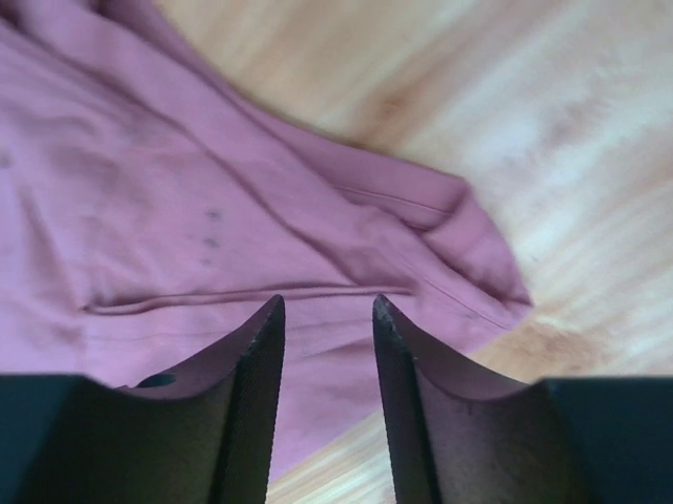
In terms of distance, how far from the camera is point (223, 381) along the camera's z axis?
0.241ft

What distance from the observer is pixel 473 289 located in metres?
0.194

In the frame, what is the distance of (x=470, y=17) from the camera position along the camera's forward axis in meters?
0.157

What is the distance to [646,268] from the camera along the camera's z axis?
0.180m

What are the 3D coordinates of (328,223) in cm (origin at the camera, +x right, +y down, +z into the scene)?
(-0.2, -1.3, 19.6)

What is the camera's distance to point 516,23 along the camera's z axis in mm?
155

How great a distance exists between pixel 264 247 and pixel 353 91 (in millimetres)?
86

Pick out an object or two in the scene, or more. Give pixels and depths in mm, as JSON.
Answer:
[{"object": "hem", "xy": [319, 293], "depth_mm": 209}]

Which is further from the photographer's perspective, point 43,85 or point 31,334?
point 31,334

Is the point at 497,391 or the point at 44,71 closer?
the point at 497,391

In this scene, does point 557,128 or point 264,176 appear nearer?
point 557,128

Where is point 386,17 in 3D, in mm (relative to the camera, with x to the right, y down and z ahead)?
(22, -93, 162)

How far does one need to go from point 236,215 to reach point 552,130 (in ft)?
0.483

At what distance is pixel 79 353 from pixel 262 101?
19.9 centimetres

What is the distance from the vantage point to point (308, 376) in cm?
23.3

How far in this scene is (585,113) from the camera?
0.532 feet

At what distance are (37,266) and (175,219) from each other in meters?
0.099

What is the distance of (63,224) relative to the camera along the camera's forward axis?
22.1cm
